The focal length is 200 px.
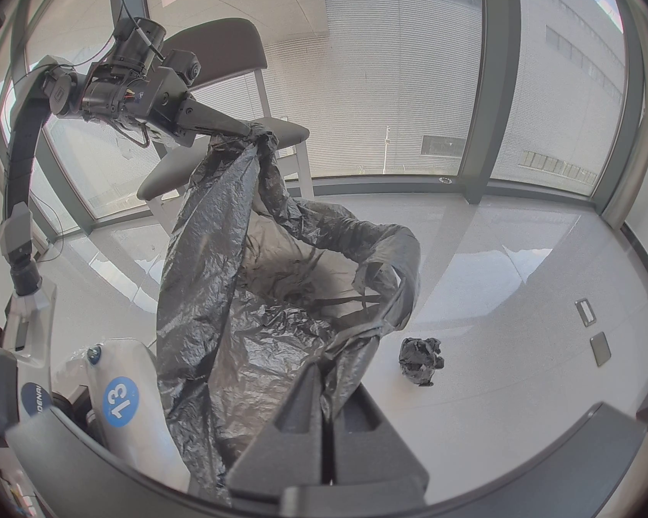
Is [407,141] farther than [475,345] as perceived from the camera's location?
Yes

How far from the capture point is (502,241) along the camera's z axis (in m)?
0.66

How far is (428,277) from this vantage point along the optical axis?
608 millimetres

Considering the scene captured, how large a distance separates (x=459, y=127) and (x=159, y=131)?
109.5 centimetres

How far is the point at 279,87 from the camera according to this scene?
657mm

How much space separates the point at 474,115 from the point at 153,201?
3.945ft

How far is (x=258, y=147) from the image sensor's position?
0.17 m

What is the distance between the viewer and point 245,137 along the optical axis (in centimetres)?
16.6

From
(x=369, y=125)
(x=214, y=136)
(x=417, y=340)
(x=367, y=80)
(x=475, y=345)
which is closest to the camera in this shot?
(x=214, y=136)

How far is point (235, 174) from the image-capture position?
136mm

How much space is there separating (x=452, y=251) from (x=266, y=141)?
736 millimetres

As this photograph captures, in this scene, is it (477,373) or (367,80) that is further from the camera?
(367,80)

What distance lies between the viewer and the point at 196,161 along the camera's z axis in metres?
0.32

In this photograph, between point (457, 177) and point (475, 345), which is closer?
point (475, 345)

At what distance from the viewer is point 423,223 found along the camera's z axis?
2.538ft

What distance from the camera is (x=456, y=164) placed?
2.767 ft

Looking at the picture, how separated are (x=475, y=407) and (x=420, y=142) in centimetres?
102.8

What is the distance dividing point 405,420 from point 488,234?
0.77 m

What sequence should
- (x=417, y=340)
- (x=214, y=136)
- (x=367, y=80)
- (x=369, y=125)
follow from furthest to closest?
(x=369, y=125)
(x=367, y=80)
(x=417, y=340)
(x=214, y=136)

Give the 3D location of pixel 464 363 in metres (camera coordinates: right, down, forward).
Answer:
(0.374, 0.279, 0.422)

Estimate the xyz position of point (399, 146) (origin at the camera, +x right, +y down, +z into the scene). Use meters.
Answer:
(0.363, -0.533, 0.824)

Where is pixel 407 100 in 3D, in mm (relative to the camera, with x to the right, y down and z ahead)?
(361, -675, 662)

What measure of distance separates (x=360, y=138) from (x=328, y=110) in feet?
0.64
